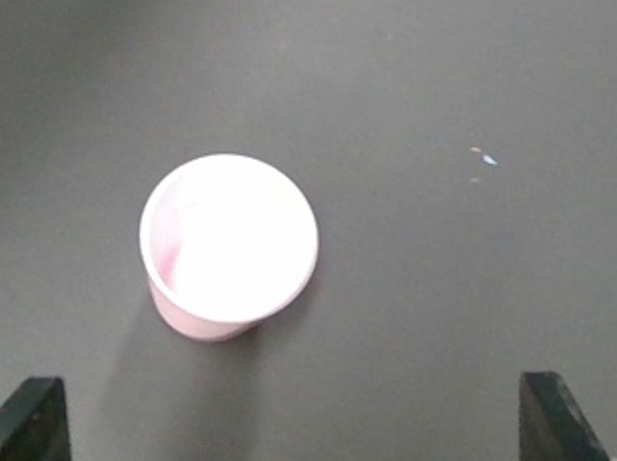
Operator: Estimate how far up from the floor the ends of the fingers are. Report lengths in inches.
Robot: 9.1 in
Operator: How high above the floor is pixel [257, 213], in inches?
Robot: 2.2 in
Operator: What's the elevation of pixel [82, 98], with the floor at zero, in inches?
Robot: 0.0 in
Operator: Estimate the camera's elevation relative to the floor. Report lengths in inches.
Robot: 15.8 in
